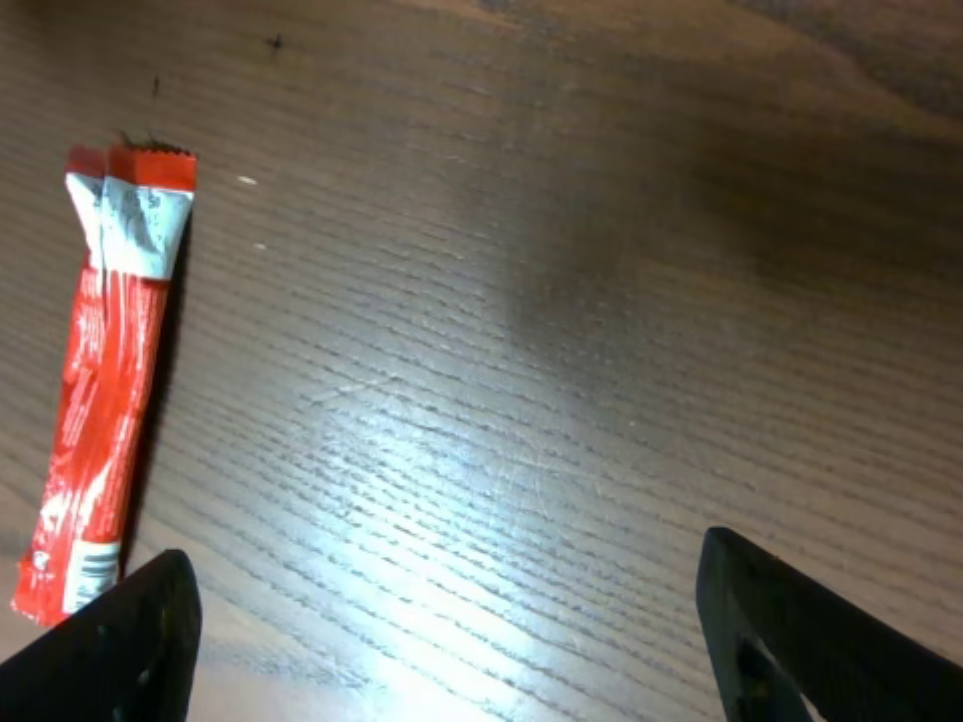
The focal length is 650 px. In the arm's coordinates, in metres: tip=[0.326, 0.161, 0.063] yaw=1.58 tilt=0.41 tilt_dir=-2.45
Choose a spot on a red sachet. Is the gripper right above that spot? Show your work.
Red sachet: pixel (99, 442)
Going straight down, the gripper lands at: (510, 464)
Gap right in the picture ~ -0.121 m
Gap up in the picture ~ -0.001 m
Picture right, in the arm's axes = (cos(yaw), sin(yaw)) = (cos(1.58), sin(1.58)) = (-0.009, 1.000)
Picture up, in the arm's axes = (-sin(yaw), cos(yaw)) = (-1.000, -0.009)
Move = gap right * picture right + gap up * picture up = -0.121 * (-0.009, 1.000) + (-0.001) * (-1.000, -0.009) = (0.002, -0.121) m
Goal = tip + move = (0.326, 0.161) + (0.002, -0.121) = (0.328, 0.040) m
Length of the move = sqrt(0.002**2 + (-0.121)**2) = 0.121 m
Lined up (within 0.02 m)? 0.121 >= 0.02, so no
